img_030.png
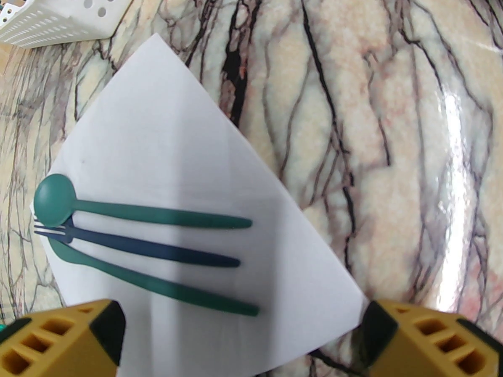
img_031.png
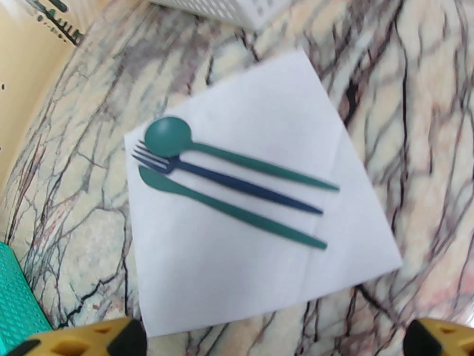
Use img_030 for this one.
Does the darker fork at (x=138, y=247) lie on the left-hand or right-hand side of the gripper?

left

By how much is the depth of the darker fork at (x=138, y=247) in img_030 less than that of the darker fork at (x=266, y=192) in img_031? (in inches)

3.3 inches

